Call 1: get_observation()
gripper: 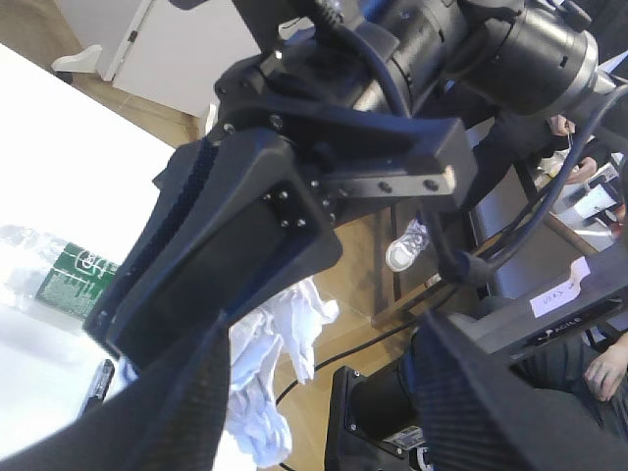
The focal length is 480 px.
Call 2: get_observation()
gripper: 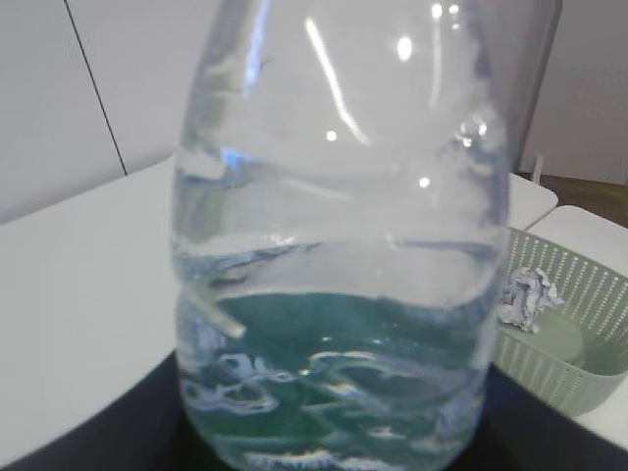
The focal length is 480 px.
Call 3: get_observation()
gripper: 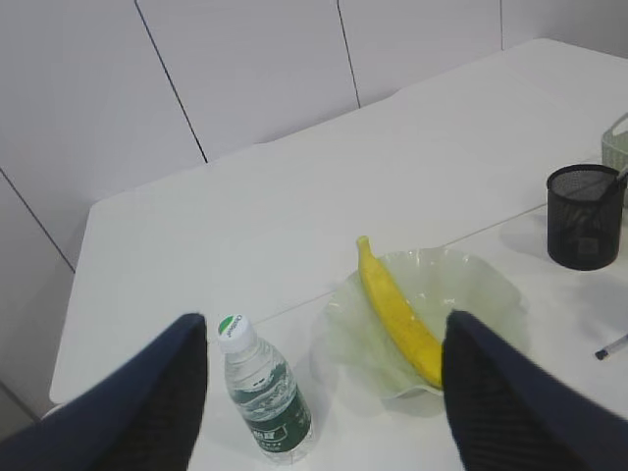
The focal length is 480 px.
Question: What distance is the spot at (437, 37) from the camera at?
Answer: 1147 millimeters.

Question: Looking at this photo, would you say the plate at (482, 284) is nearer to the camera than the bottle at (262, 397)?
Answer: No.

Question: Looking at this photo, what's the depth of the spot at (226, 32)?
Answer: 1001 millimeters.

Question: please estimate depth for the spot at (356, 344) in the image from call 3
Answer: 554 millimeters.

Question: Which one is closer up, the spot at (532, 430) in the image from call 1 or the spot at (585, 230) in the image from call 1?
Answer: The spot at (532, 430) in the image from call 1.

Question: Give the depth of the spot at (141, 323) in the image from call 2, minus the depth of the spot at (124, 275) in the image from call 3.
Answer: -214 millimeters.

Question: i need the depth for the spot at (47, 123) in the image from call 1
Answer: 581 millimeters.

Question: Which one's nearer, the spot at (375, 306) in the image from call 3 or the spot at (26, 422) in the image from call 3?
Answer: The spot at (375, 306) in the image from call 3.

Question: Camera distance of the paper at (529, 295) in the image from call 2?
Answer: 559 millimeters.

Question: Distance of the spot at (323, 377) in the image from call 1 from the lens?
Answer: 1659 millimeters.

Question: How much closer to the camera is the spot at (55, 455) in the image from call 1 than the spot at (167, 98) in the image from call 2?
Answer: 798 millimeters.

